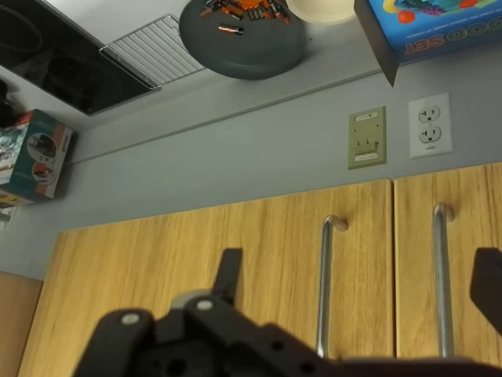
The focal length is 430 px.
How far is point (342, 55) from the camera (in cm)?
88.9
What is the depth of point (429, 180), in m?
0.31
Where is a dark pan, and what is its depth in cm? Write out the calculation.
Location: (241, 47)
Opposite edges: (180, 33), (304, 51)
Span in pixels = √((304 − 180)² + (51 − 33)²) = 125 px
Real span ≈ 26.0 cm
Depth = focal length × real span ÷ span in pixels = 430 × 26.0 ÷ 125 = 89.4 cm
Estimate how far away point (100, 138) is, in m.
1.29
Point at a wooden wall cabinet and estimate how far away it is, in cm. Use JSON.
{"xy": [277, 232], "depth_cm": 36.8}
